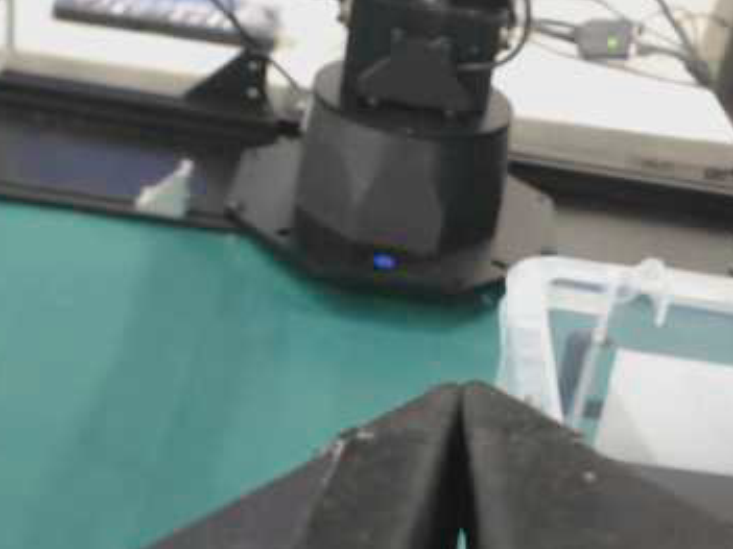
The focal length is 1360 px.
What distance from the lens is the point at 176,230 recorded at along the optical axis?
2.687 ft

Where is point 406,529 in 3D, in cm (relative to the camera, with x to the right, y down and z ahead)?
(0.3, 2.0, 10.6)

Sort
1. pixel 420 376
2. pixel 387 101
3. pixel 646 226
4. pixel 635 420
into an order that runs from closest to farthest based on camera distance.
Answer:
pixel 635 420 < pixel 420 376 < pixel 387 101 < pixel 646 226

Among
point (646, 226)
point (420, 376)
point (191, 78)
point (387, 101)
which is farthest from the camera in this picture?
point (191, 78)

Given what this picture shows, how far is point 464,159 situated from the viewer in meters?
0.772

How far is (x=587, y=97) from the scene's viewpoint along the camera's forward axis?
122.7 cm

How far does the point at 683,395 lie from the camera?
0.506m

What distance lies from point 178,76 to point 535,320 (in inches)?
29.16

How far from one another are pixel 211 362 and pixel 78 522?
0.144 m

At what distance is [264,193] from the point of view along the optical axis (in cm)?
83.1

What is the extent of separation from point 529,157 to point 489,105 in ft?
0.501

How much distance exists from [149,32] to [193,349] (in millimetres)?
577

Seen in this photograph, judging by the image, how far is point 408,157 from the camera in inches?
30.06

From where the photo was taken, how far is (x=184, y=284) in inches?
30.18

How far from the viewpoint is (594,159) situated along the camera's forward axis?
3.882 feet

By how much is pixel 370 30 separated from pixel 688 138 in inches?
19.08

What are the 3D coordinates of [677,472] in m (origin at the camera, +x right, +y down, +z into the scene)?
(0.106, 0.067, 0.453)

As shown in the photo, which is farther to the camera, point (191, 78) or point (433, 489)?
point (191, 78)

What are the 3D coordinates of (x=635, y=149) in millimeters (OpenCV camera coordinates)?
(234, -109, 1179)

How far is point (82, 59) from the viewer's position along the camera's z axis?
1.146 meters

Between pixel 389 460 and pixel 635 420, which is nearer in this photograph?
pixel 389 460

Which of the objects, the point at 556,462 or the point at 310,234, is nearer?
the point at 556,462

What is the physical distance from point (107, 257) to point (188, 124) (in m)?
0.182
